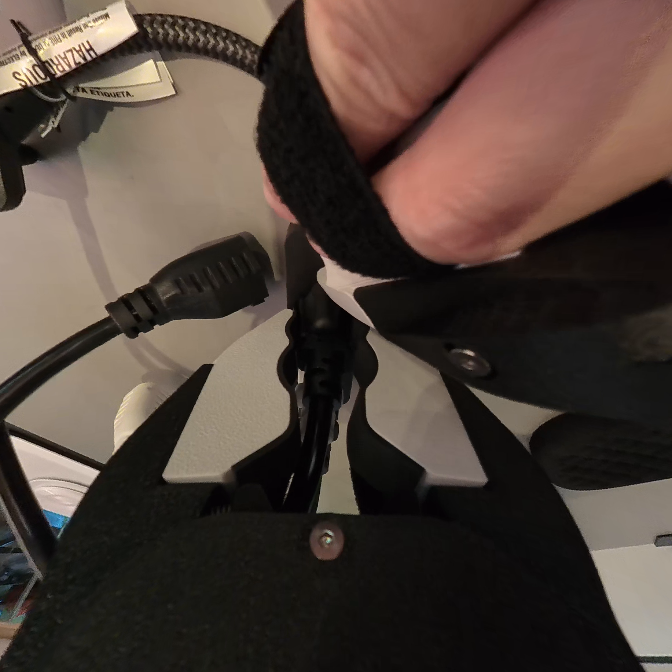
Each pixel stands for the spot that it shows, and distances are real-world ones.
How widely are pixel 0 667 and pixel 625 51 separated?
99 mm

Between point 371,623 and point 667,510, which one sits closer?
point 371,623

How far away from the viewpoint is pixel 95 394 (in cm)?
22.7

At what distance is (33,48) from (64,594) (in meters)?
0.148

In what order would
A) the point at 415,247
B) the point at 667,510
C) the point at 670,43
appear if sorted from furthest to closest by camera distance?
the point at 667,510 > the point at 415,247 > the point at 670,43

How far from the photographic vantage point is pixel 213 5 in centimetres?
9.5

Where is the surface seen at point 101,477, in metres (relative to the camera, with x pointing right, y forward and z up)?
(-0.050, 0.061, -0.030)

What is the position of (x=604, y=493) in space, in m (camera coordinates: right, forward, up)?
(0.295, 0.336, -0.174)

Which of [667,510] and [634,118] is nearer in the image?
[634,118]

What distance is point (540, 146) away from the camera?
31mm

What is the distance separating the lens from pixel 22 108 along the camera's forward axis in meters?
0.091

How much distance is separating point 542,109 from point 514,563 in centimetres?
6.2

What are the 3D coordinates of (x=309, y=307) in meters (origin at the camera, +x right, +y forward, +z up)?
(-0.012, 0.126, 0.013)

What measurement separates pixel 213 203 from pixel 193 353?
0.105 meters

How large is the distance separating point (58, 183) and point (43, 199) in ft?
0.044

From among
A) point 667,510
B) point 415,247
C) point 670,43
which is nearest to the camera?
point 670,43

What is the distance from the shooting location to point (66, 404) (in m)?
0.236

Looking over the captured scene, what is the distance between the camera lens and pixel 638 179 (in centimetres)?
3.0

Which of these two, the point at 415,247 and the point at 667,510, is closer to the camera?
the point at 415,247

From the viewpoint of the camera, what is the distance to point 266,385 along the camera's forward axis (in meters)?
0.085

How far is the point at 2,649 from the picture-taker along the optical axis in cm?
20.6

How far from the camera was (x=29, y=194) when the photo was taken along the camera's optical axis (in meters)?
0.132
